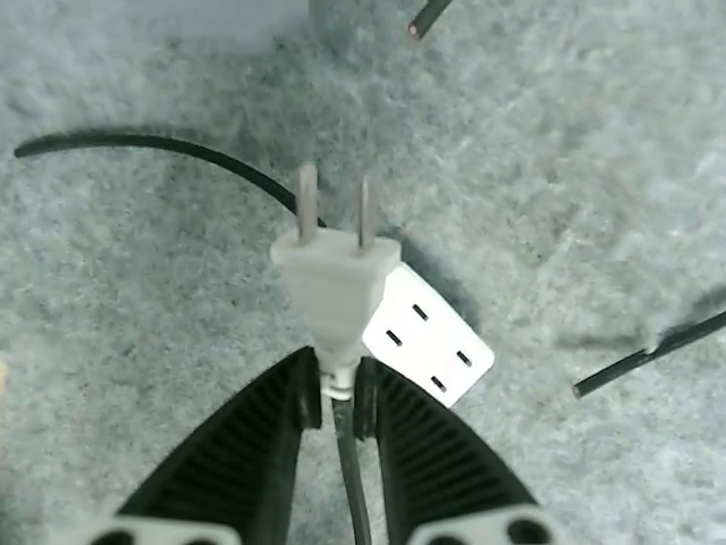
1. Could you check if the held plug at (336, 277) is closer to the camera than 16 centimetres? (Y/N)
Y
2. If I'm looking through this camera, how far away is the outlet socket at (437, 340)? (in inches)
6.5 inches
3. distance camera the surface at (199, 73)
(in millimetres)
172 millimetres
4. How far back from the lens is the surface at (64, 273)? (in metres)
0.175 metres
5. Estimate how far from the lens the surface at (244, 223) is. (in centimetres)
17.8 centimetres
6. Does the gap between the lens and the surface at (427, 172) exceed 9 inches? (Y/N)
N
